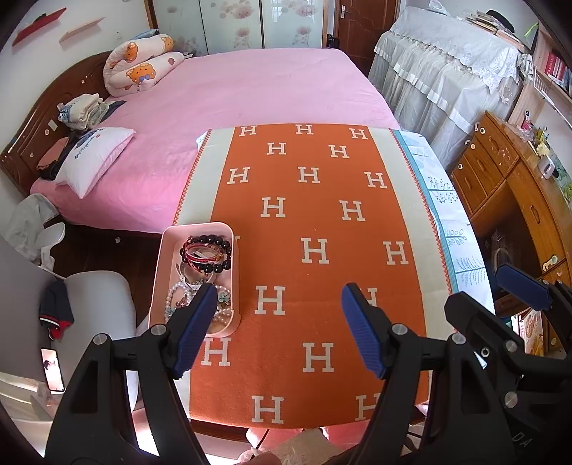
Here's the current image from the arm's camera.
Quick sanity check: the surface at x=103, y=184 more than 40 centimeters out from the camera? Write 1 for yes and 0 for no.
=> 1
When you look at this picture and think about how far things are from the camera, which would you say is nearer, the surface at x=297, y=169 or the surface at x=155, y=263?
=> Should be the surface at x=297, y=169.
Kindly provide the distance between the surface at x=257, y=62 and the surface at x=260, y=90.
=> Around 57.5 centimeters.
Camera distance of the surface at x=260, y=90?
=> Depth: 94.8 centimeters.
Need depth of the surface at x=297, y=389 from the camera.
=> Roughly 24.4 centimeters.
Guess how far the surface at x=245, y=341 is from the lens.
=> It's about 28.3 centimeters away.
